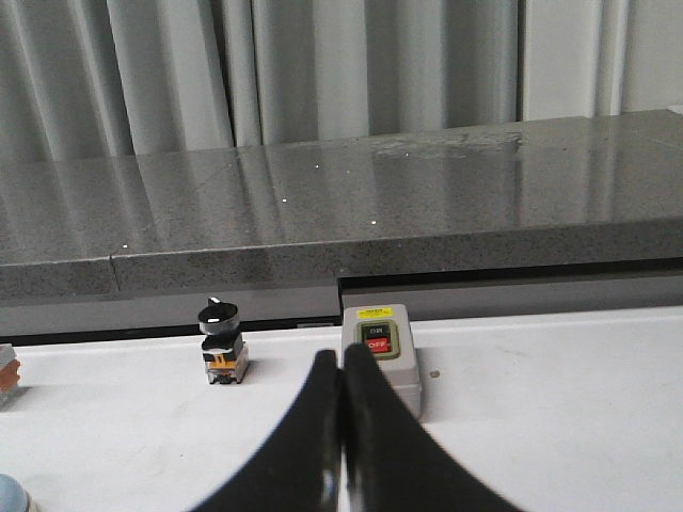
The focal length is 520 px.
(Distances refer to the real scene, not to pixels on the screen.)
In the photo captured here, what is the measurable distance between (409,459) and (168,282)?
0.482 meters

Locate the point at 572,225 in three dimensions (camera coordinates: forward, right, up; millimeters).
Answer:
(474, 204, 17)

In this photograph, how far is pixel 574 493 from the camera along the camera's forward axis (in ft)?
1.034

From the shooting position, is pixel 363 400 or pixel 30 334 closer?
pixel 363 400

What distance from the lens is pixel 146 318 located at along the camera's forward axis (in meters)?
0.536

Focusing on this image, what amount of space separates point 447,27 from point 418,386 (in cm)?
71.9

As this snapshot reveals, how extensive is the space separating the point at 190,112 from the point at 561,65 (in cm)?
66.4

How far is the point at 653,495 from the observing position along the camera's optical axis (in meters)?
0.308

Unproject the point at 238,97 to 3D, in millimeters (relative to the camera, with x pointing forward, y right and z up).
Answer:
(941, -192, 264)

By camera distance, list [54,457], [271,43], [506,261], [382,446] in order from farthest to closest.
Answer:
[271,43], [506,261], [54,457], [382,446]

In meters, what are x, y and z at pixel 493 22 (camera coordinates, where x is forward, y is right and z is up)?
(0.905, 0.254, 0.381)

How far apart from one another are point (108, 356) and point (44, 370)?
57 mm

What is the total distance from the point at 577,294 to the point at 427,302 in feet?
0.464

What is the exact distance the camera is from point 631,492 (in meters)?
0.312

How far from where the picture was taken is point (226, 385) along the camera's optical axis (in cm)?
45.6

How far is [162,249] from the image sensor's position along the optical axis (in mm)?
516

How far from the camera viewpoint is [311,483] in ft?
0.217

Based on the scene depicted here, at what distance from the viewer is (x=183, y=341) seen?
1.755 ft

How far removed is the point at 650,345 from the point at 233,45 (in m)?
0.779

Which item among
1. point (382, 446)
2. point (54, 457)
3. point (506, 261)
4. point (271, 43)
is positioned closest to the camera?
point (382, 446)

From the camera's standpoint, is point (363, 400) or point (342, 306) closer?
point (363, 400)

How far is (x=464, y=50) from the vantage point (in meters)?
0.926

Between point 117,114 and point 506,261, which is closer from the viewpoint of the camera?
point 506,261
